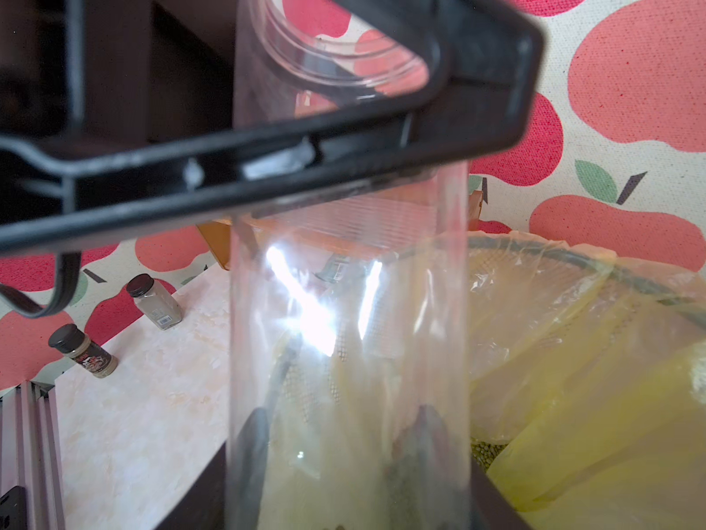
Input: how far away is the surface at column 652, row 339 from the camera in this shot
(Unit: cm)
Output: 15.5
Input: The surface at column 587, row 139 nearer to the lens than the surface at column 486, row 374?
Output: no
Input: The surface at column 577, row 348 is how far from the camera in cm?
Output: 19.4
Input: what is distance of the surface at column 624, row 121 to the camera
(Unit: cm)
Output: 35.6
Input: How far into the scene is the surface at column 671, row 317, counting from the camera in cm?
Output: 15.0
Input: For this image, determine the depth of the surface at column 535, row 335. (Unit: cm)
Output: 20.5
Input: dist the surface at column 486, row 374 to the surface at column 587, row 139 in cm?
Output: 33.4
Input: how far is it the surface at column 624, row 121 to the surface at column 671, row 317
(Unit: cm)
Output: 31.9
